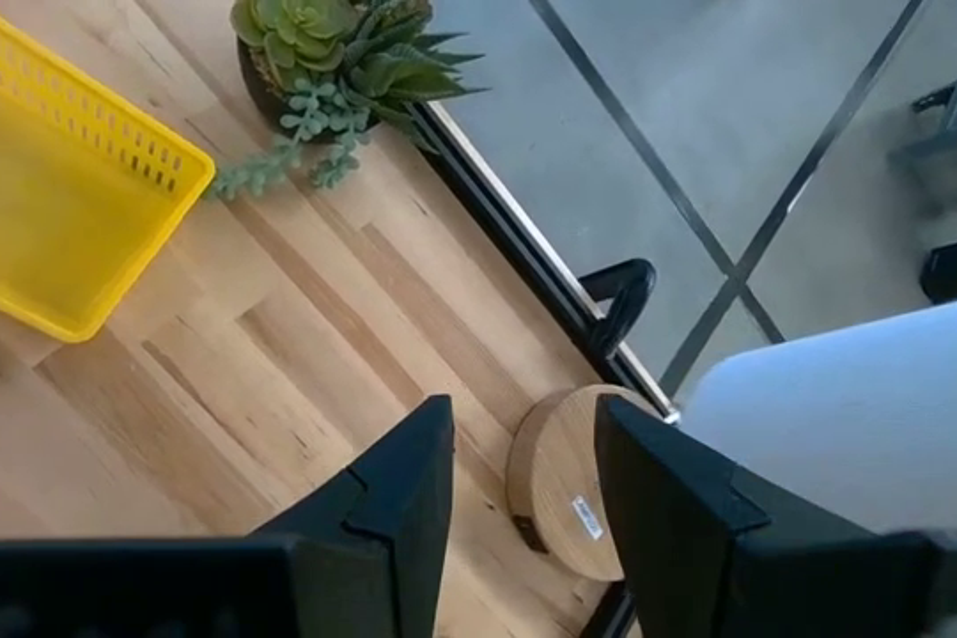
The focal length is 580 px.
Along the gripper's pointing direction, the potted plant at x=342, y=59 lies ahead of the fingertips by 26.5 cm.
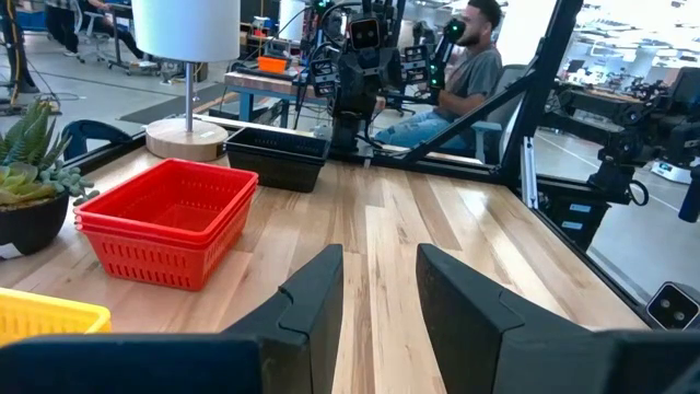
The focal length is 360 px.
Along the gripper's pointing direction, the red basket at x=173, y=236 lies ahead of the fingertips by 16.9 cm.
